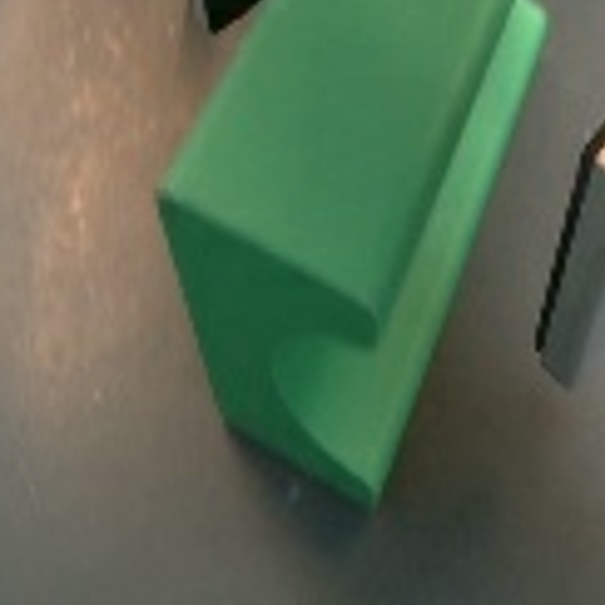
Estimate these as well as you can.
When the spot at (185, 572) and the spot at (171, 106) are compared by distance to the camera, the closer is the spot at (185, 572).
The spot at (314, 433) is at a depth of 139 mm.
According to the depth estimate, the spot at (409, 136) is 109 mm from the camera.
